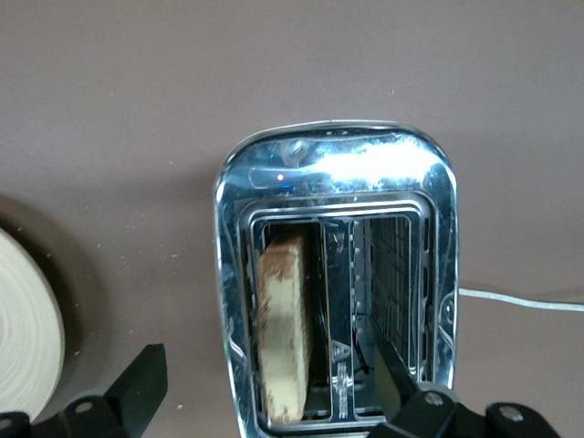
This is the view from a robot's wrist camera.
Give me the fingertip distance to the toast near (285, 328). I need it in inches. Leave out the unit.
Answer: 0.8
